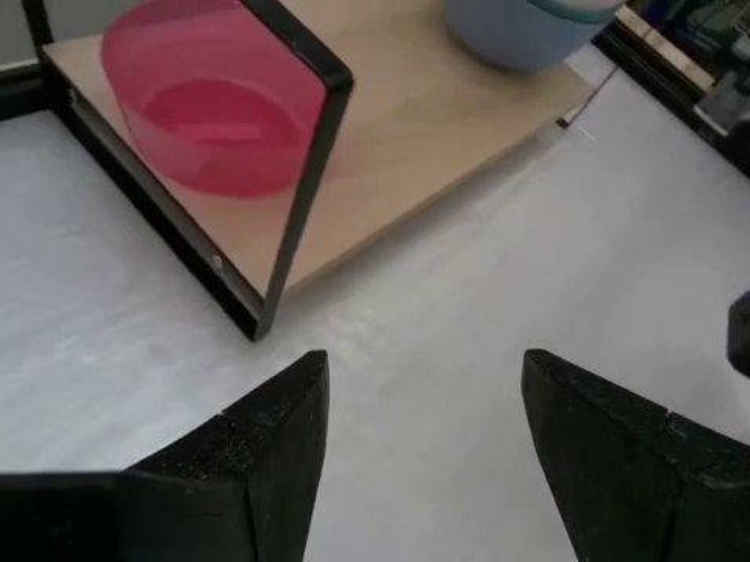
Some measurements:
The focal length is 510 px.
> How far am I from the grey-blue bowl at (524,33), measured at the fingertips? Roughly is fine. Write numbers in words.
Three hundred sixty-two millimetres
